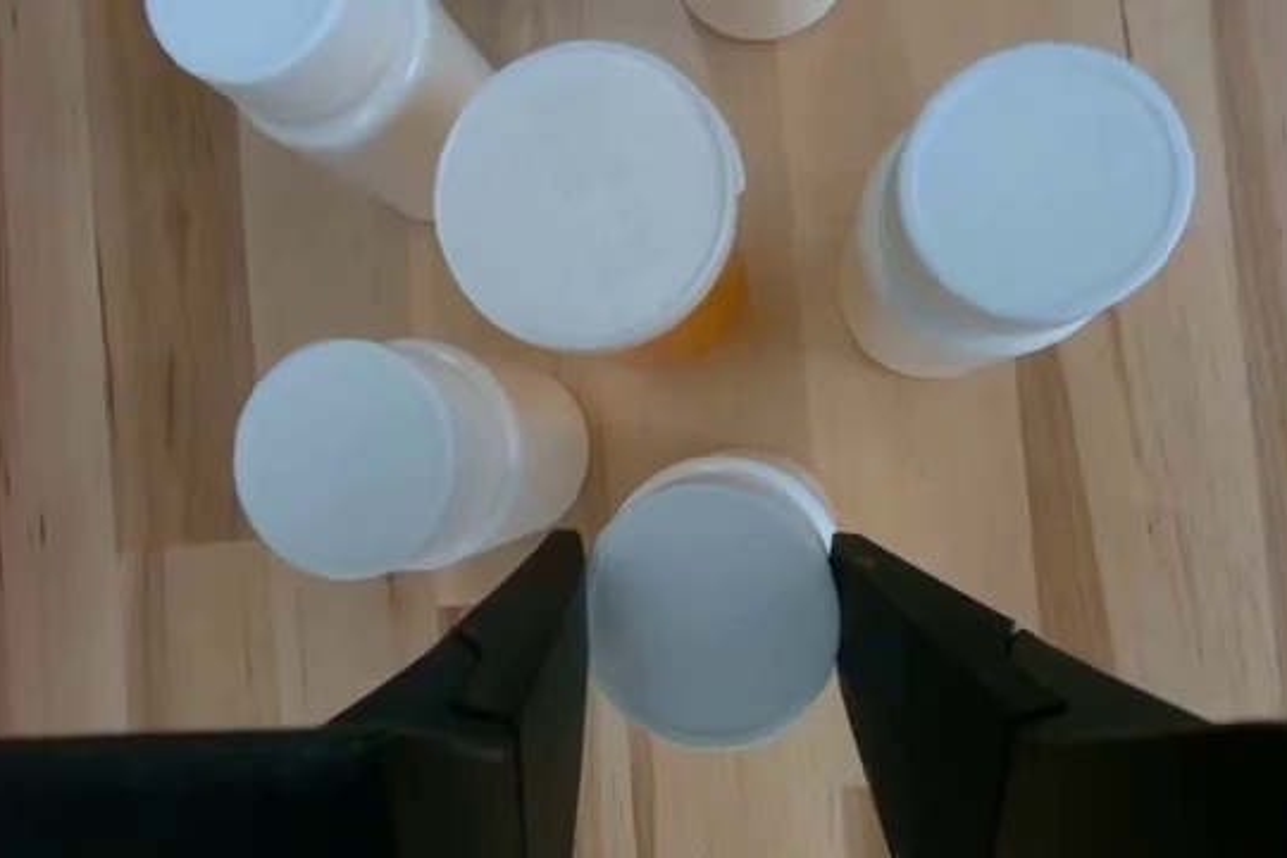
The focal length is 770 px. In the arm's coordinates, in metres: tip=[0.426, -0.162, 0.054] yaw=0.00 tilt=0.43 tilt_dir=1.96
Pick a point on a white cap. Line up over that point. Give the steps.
White cap: pixel (1049, 163)
Going straight down, the gripper lands at: (722, 561)
Error right in the picture ≈ 0.041 m
Error up in the picture ≈ 0.050 m
Picture right, in the arm's axes = (cos(yaw), sin(yaw)) = (cos(0.00), sin(0.00)) = (1.000, 0.000)
Picture up, in the arm's axes = (-sin(yaw), cos(yaw)) = (0.000, 1.000)
Move = error right * picture right + error up * picture up = 0.041 * (1.000, 0.000) + 0.050 * (0.000, 1.000) = (0.041, 0.050) m
Goal = tip + move = (0.426, -0.162) + (0.041, 0.050) = (0.467, -0.112) m
Length of the move = sqrt(0.041^2 + 0.050^2) = 0.065 m
Already lined up (within 0.02 m)? 0.065 >= 0.02, so no
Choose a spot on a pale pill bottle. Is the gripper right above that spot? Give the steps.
Pale pill bottle: pixel (589, 170)
Going straight down, the gripper lands at: (722, 561)
Error right in the picture ≈ -0.017 m
Error up in the picture ≈ 0.055 m
Picture right, in the arm's axes = (cos(yaw), sin(yaw)) = (cos(0.00), sin(0.00)) = (1.000, 0.000)
Picture up, in the arm's axes = (-sin(yaw), cos(yaw)) = (0.000, 1.000)
Move = error right * picture right + error up * picture up = -0.017 * (1.000, 0.000) + 0.055 * (0.000, 1.000) = (-0.017, 0.055) m
Goal = tip + move = (0.426, -0.162) + (-0.017, 0.055) = (0.409, -0.107) m
Length of the move = sqrt((-0.017)^2 + 0.055^2) = 0.058 m
Lined up (within 0.02 m)? 0.058 >= 0.02, so no
